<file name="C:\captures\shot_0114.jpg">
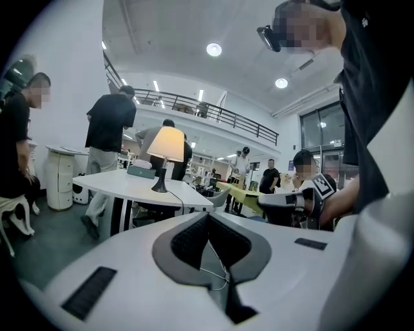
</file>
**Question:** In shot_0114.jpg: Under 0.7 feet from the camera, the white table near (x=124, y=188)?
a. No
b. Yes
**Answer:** a

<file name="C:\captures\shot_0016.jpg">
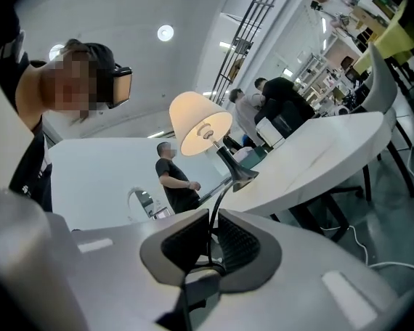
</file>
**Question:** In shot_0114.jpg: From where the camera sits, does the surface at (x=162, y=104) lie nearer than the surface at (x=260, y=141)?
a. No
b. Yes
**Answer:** b

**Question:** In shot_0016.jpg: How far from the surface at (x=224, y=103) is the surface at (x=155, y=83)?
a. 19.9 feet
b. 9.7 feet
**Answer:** b

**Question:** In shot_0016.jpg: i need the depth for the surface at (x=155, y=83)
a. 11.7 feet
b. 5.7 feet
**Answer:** a

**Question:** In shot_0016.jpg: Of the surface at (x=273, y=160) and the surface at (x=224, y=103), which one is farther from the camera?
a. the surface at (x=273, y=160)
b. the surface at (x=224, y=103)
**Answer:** b

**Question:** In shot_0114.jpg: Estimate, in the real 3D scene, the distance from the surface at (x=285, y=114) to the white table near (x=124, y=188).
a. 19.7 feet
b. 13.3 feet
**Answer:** a

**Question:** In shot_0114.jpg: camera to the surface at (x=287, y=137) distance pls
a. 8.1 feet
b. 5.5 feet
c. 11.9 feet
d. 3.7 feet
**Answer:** c

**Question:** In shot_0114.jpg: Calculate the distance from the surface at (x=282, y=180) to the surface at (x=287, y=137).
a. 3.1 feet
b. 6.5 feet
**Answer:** b

